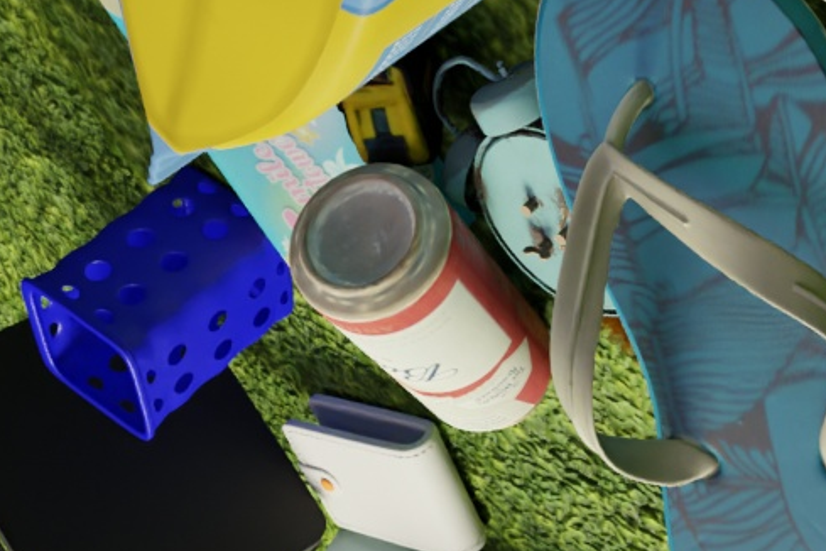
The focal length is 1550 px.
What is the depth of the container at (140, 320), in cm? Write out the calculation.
Edge pixels: (59, 380), (262, 232)
True size ≈ 13.6 cm
Apparent size = √((262 − 59)² + (380 − 232)²) = 251 px
Distance = focal length × true size ÷ apparent size = 1550 × 13.6 ÷ 251 = 84.0 cm
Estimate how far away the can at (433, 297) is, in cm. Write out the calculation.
Edge pixels: (317, 190), (534, 408)
True size ≈ 13.2 cm
Apparent size = √((534 − 317)² + (408 − 190)²) = 308 px
Distance = focal length × true size ÷ apparent size = 1550 × 13.2 ÷ 308 = 66.4 cm
